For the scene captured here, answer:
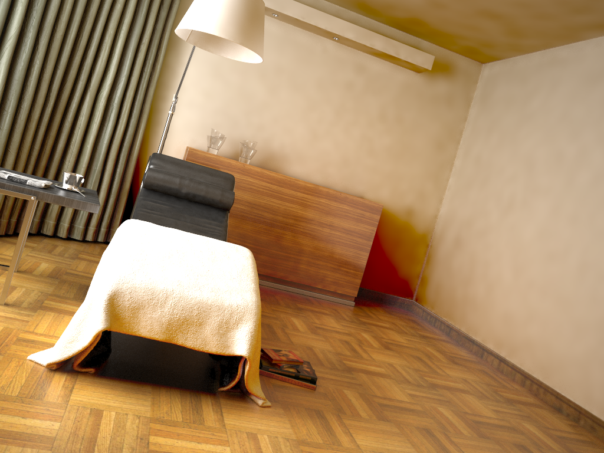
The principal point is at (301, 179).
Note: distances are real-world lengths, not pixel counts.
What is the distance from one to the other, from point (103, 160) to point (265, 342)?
1898 millimetres

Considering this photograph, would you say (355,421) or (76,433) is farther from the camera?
(355,421)

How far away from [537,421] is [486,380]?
1.69ft

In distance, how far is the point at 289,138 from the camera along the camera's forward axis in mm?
4593

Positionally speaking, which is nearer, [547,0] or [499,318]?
[547,0]

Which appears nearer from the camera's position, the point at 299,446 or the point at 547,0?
the point at 299,446

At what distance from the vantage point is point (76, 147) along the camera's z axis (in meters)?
3.66

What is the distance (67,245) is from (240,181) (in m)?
1.31

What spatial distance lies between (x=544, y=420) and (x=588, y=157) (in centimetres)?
170

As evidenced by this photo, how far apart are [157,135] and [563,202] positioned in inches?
123

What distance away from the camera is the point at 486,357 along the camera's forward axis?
152 inches

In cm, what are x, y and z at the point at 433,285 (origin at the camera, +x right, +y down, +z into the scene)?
(121, 97, 479)

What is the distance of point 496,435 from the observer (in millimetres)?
2463

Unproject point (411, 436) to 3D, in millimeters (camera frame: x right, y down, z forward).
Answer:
(454, 1068, 2163)

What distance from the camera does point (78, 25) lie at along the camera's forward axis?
3.40m

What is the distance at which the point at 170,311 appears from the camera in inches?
75.1

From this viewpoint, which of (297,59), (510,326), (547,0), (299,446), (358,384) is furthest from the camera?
(297,59)

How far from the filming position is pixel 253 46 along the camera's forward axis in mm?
2462

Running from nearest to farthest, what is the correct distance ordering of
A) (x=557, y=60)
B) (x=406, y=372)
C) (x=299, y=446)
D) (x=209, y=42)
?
1. (x=299, y=446)
2. (x=209, y=42)
3. (x=406, y=372)
4. (x=557, y=60)

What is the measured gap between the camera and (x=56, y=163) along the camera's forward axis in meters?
3.58

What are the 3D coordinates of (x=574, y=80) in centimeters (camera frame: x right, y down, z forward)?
(199, -73, 382)

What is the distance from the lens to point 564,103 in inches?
151

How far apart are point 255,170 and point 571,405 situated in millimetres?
2613
